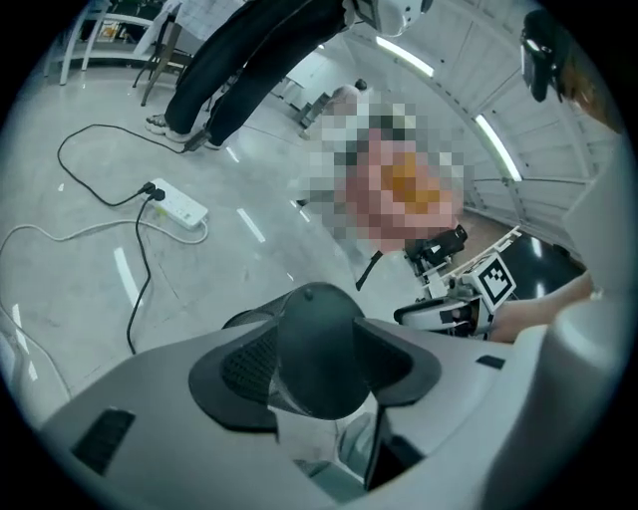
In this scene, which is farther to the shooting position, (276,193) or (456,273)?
(456,273)

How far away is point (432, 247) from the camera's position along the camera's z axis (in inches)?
90.46

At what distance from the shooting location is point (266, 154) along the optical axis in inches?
39.79

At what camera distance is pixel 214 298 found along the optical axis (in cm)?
32.7

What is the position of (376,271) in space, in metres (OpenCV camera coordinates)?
(0.486, 0.172, 1.196)

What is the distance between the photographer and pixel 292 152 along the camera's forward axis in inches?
58.95

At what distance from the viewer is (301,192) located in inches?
40.38

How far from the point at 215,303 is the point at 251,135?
1368mm

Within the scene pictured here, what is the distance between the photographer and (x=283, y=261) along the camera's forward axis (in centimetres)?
56.2

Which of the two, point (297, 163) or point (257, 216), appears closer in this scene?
point (257, 216)

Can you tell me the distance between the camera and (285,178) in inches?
38.60

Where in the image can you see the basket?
(312, 334)

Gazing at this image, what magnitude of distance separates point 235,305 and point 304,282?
0.901 feet

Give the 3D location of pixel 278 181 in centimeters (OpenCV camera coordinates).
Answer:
(-24.9, -43.8, 88.5)

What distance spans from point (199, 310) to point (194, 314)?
15mm

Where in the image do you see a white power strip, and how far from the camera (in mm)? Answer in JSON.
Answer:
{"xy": [180, 204], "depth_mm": 343}

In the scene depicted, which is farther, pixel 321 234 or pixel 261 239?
pixel 321 234

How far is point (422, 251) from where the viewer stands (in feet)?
8.21

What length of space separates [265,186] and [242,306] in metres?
0.64
